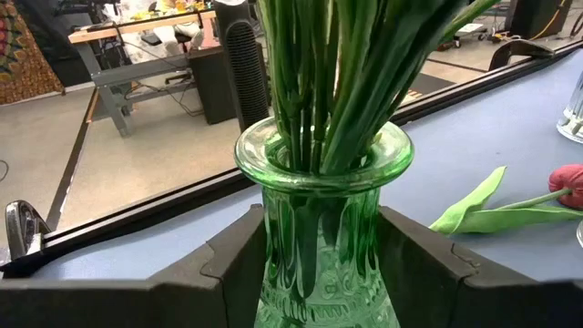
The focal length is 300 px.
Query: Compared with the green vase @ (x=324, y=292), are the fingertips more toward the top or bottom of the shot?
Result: Top.
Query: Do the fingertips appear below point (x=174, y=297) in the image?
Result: No.
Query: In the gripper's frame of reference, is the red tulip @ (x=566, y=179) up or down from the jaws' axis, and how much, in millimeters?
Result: Down 29mm.
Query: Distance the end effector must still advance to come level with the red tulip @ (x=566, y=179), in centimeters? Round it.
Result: Around 11cm.
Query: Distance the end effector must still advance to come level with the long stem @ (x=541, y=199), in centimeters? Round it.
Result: Around 10cm.
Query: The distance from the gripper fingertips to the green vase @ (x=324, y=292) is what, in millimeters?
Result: Around 27mm.
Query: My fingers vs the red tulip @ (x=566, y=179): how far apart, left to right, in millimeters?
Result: Right 197mm.
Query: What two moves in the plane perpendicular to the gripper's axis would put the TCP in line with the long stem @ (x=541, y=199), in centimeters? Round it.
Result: Right 18cm, then down 4cm.
